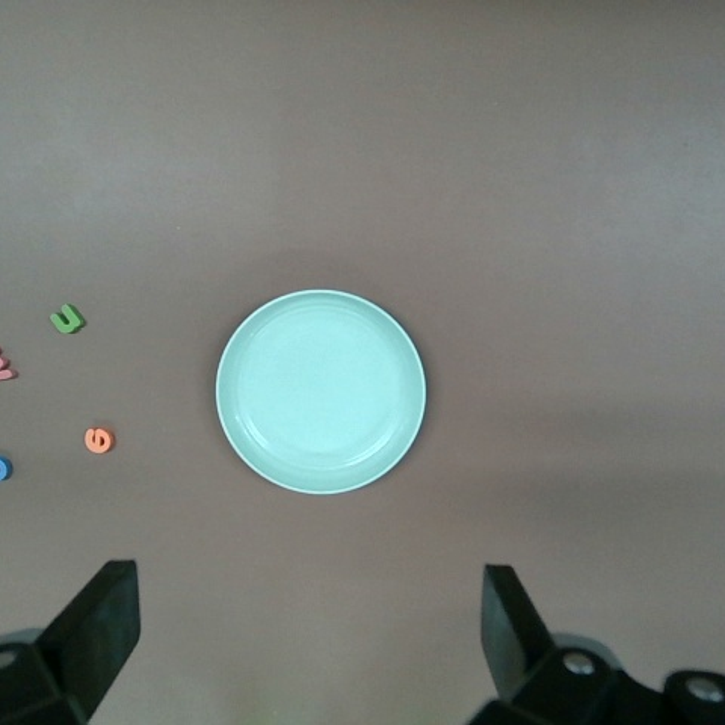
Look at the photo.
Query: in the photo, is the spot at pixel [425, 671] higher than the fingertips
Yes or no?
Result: No.
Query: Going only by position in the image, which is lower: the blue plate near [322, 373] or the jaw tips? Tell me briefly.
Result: In the image, the jaw tips appear lower than the blue plate near [322, 373].
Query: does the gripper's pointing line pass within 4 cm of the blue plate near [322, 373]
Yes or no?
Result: Yes.
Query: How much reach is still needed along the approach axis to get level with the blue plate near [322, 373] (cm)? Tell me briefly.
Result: To be level with the blue plate near [322, 373], the gripper must still advance 41.1 cm.
